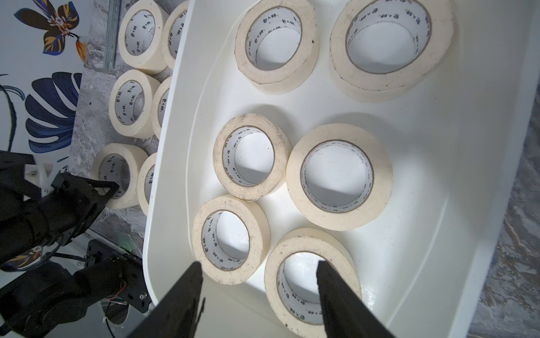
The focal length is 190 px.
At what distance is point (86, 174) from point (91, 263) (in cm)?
18.5

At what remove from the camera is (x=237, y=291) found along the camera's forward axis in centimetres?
29.7

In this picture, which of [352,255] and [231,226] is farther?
[231,226]

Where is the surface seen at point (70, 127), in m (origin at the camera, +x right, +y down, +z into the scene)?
(-0.526, -0.098, 0.519)

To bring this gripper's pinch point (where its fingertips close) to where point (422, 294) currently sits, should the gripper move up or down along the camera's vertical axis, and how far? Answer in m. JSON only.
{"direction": "down", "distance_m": 0.065}

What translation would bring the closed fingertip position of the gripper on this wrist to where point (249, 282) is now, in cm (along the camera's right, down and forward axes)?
(-1.9, 11.9, 20.0)

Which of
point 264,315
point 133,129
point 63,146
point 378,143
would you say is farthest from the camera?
point 63,146

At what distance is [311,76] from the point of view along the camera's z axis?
275 millimetres

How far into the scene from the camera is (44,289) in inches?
11.23

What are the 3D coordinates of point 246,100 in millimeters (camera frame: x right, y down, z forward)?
(-25, -98, 306)

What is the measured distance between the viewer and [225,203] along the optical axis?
27.6 cm

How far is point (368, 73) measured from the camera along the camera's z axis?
0.705 feet

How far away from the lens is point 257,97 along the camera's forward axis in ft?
0.985

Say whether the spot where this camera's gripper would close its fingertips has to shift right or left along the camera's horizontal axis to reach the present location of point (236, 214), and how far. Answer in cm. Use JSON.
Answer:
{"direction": "left", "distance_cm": 3.6}

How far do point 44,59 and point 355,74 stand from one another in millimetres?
706

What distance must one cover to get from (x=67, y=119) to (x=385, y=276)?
776 mm

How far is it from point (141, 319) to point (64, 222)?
0.215 m

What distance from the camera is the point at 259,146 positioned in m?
0.297

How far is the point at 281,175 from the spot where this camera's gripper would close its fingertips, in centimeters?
15.8

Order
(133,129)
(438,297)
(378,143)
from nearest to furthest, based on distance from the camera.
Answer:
1. (438,297)
2. (378,143)
3. (133,129)

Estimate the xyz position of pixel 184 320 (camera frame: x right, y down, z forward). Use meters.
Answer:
(-0.031, 0.059, 0.078)

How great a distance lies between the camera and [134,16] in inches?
14.77

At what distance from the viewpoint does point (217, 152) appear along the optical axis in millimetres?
286

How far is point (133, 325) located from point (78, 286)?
0.396 ft

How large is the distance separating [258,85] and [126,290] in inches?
17.30

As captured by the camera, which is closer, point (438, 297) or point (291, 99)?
point (438, 297)

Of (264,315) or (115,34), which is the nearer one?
(264,315)
